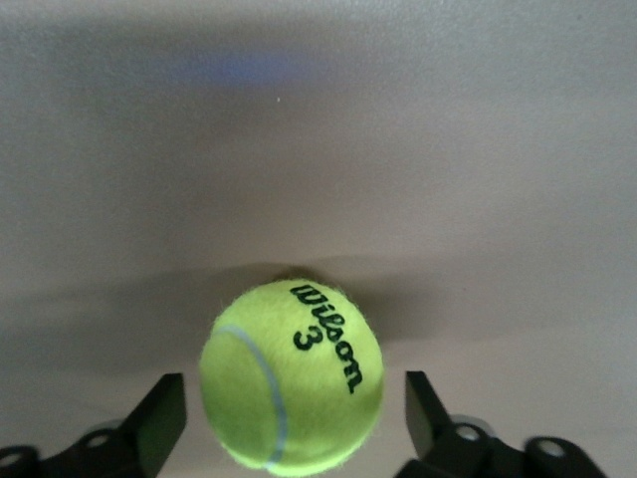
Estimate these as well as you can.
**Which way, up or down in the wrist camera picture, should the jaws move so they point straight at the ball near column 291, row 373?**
Up

